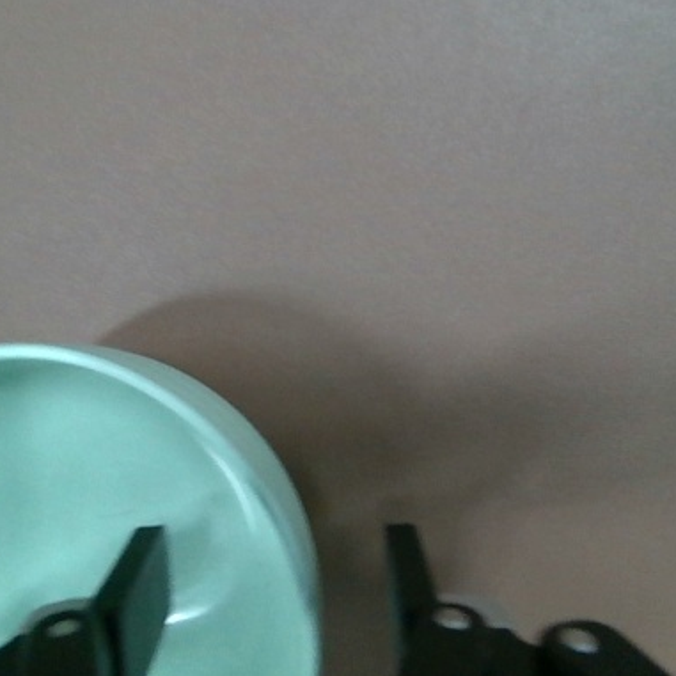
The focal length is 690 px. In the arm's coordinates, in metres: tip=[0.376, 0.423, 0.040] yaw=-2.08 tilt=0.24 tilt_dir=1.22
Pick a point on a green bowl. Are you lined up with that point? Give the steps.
Green bowl: pixel (16, 479)
Going straight down, the gripper lands at: (317, 483)
Error right in the image ≈ -0.076 m
Error up in the image ≈ 0.008 m
Image right, in the arm's axes = (cos(yaw), sin(yaw)) = (cos(-2.08), sin(-2.08)) = (-0.487, -0.873)
Image up, in the arm's axes = (-sin(yaw), cos(yaw)) = (0.873, -0.487)
Move = error right × image right + error up × image up = -0.076 × (-0.487, -0.873) + 0.008 × (0.873, -0.487) = (0.044, 0.062) m
Target = tip + move = (0.376, 0.423) + (0.044, 0.062) = (0.420, 0.485) m
Distance to move = √(0.044² + 0.062²) = 0.076 m
Lined up (within 0.02 m)? 0.076 ≥ 0.02, so no
